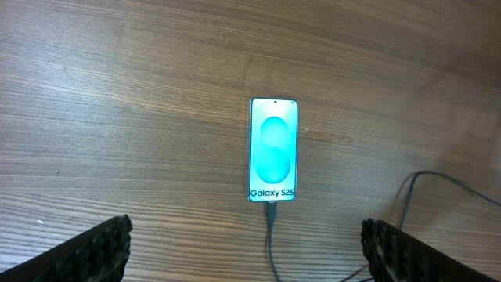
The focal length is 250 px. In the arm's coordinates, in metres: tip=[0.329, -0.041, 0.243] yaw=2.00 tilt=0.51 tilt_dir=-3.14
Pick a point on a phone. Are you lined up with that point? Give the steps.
Phone: pixel (274, 112)
Spot straight below the gripper: (208, 166)
Offset right in the image ≈ 0.090 m
Offset up in the image ≈ 0.076 m
Image right, in the arm's axes = (cos(yaw), sin(yaw)) = (cos(2.00), sin(2.00)) = (-0.416, 0.909)
Image up, in the arm's axes = (-sin(yaw), cos(yaw)) = (-0.909, -0.416)
Move = offset right * image right + offset up * image up = 0.090 * (-0.416, 0.909) + 0.076 * (-0.909, -0.416) = (-0.107, 0.050) m
Goal = tip + move = (0.329, -0.041) + (-0.107, 0.050) = (0.222, 0.009) m
Length of the move = sqrt((-0.107)^2 + 0.050^2) = 0.118 m
Lined up (within 0.02 m)? 0.118 >= 0.02, so no
